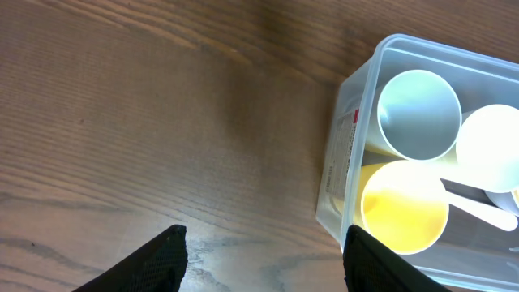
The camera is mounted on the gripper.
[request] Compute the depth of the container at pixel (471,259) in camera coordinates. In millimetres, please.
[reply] Measured from the camera, the container at pixel (471,259) is 312 mm away.
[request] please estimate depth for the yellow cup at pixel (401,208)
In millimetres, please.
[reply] From where the picture was taken, the yellow cup at pixel (401,208) is about 251 mm away.
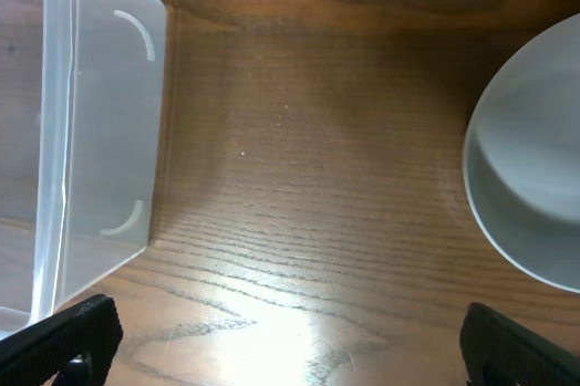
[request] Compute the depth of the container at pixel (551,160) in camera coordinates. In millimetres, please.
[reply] Measured from the camera, the container at pixel (551,160) is 189 mm away.
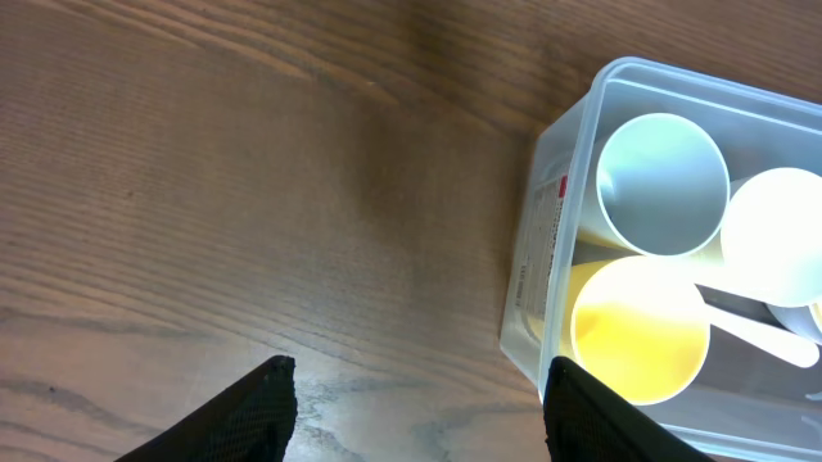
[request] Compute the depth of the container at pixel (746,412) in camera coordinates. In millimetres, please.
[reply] Measured from the camera, the container at pixel (746,412) is 312 mm away.
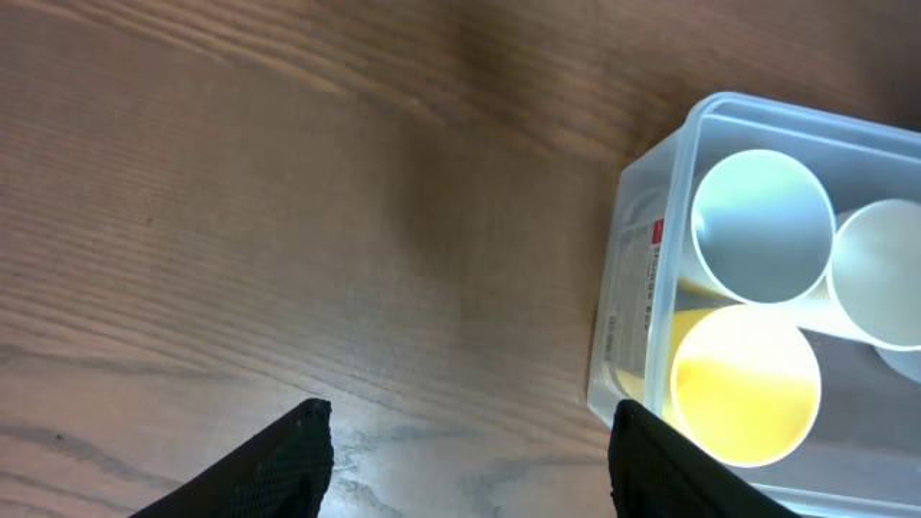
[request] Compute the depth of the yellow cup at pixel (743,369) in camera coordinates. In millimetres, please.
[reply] Measured from the camera, the yellow cup at pixel (743,369) is 234 mm away.
